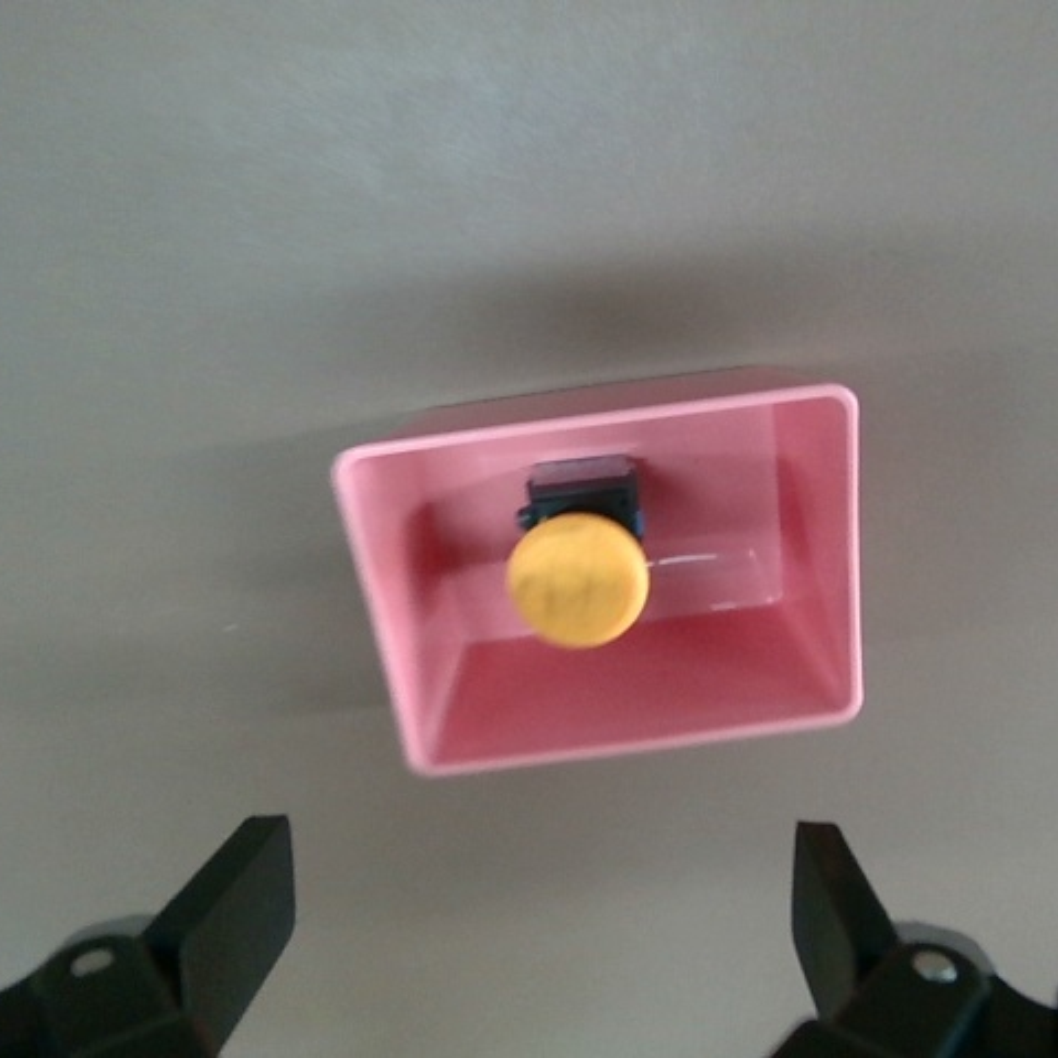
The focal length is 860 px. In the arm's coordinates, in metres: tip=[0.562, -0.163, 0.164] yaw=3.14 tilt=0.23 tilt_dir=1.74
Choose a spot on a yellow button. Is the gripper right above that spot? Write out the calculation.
Yellow button: at (580, 578)
Where the gripper would land: (554, 645)
Gap right in the image ≈ 0.008 m
Gap up in the image ≈ 0.020 m
Image right, in the arm's axes = (cos(yaw), sin(yaw)) = (cos(3.14), sin(3.14)) = (-1.000, 0.002)
Image up, in the arm's axes = (-sin(yaw), cos(yaw)) = (-0.002, -1.000)
Move = gap right × image right + gap up × image up = 0.008 × (-1.000, 0.002) + 0.020 × (-0.002, -1.000) = (-0.008, -0.020) m
New position = tip + move = (0.562, -0.163) + (-0.008, -0.020) = (0.554, -0.183) m
Distance to move = √((-0.008)² + (-0.020)²) = 0.022 m
Lined up (within 0.02 m)? 0.022 ≥ 0.02, so no
